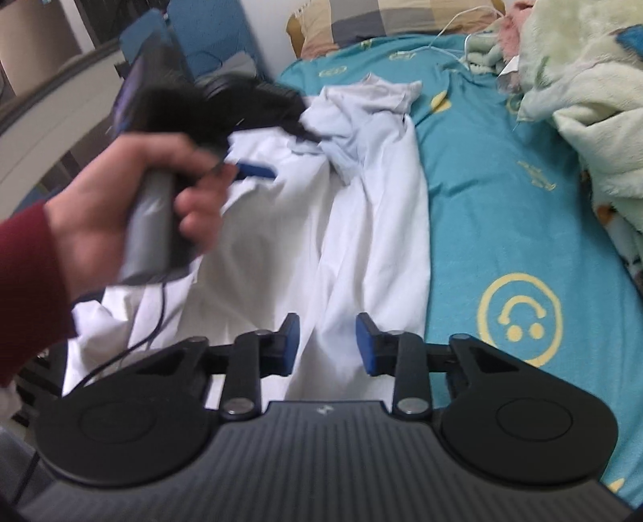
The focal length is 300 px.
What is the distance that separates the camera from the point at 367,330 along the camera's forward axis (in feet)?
0.371

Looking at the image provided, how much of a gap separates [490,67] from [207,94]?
2.113 ft

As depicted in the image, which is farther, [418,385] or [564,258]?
[564,258]

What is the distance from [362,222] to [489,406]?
199mm

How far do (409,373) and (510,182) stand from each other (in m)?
0.294

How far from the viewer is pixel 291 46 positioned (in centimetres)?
111.2

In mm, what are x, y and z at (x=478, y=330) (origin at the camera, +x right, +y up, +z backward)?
(104, -55, -181)

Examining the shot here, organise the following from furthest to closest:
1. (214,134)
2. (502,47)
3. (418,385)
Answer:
1. (502,47)
2. (214,134)
3. (418,385)

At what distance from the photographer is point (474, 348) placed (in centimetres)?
8.1

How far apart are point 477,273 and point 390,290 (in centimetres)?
7.3

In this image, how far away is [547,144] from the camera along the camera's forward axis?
1.040 feet

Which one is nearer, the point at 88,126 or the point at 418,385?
the point at 418,385

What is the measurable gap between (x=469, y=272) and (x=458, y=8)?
0.975m

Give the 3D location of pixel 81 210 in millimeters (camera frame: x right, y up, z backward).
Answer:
(-126, 20, -114)

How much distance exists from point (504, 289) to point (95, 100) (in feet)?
3.076

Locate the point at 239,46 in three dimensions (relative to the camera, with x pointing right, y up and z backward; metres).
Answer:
(-0.402, 0.930, -1.096)

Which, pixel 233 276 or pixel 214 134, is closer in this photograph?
pixel 214 134

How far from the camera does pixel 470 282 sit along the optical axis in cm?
20.7

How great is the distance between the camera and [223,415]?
54mm

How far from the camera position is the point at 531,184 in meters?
0.278

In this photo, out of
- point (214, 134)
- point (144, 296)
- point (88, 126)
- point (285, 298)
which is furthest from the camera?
point (88, 126)

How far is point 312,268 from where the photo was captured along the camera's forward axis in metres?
0.241

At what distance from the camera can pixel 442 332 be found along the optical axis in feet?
0.617
